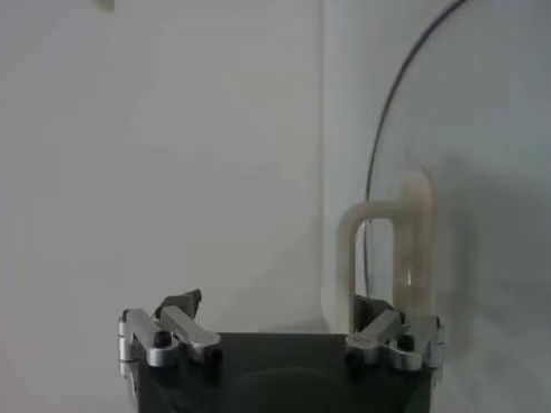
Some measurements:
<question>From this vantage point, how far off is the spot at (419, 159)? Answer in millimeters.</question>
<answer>242</answer>
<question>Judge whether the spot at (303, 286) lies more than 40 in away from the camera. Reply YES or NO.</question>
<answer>NO</answer>
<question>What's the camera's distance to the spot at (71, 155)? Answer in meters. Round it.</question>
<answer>0.48</answer>
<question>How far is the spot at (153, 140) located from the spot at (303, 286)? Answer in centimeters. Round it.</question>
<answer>30</answer>
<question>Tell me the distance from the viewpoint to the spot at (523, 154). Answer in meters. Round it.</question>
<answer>0.15</answer>
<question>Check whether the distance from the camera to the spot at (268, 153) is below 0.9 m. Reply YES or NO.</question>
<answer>YES</answer>
